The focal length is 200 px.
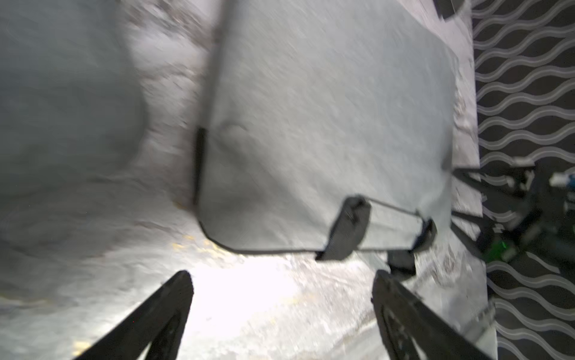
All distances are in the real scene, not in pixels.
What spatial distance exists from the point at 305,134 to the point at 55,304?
18.1cm

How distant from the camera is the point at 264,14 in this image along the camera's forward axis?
15.2 cm

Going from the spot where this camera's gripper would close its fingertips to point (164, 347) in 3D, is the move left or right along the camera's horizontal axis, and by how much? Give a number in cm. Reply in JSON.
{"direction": "left", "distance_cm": 4.8}

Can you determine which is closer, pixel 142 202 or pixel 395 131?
pixel 142 202

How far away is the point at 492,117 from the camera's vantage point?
52.0cm

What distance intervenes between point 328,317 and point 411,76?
27.8cm

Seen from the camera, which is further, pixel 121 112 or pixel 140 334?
pixel 121 112

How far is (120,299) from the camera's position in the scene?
5.04 inches

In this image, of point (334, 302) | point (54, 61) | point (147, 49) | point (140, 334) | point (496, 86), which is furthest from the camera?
point (496, 86)

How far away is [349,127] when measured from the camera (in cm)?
18.1

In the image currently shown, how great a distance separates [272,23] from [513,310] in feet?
2.398

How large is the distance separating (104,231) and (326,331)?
21.7cm

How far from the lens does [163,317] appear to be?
76 mm

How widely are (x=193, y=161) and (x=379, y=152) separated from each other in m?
0.173

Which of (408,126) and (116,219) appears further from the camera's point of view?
(408,126)

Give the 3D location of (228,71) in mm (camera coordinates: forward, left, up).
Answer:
(140, 39, 67)

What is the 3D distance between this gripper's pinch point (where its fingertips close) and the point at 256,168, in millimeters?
75

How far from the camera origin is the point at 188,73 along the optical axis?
152 mm

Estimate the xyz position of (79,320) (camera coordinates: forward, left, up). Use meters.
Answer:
(0.118, 0.121, -0.081)

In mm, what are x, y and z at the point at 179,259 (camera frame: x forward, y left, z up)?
(145, 76, -58)

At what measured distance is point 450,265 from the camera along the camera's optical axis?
1.224 feet

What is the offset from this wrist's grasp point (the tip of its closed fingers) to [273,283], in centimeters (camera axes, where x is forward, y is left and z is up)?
(8.7, 1.0, -4.2)

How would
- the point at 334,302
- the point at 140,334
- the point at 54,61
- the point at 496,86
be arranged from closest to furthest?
1. the point at 140,334
2. the point at 54,61
3. the point at 334,302
4. the point at 496,86

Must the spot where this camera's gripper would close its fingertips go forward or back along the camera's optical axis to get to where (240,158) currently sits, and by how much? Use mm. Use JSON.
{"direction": "forward", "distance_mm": 45}

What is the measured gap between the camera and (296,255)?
0.196 meters

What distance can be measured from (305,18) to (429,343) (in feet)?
0.658

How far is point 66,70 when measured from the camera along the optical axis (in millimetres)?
119
